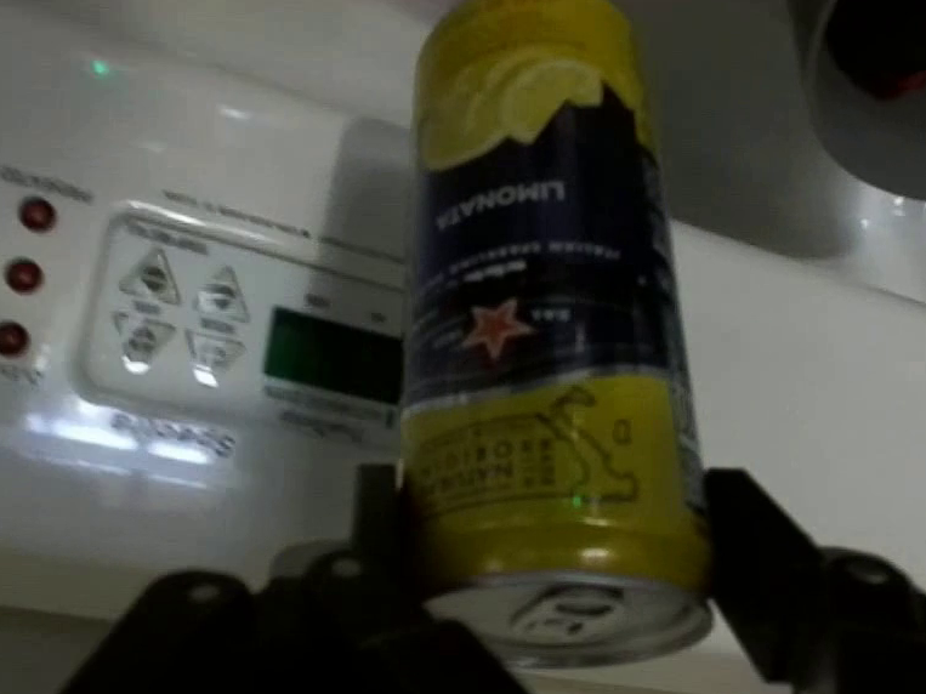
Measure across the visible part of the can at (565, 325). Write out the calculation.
Actual span ≈ 5.2 cm
Endpoints: (407, 348), (678, 309)
Span in pixels = √((678 − 407)² + (348 − 309)²) = 274 px
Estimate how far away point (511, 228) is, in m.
0.167
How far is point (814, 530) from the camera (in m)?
0.330
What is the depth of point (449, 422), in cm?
15.8
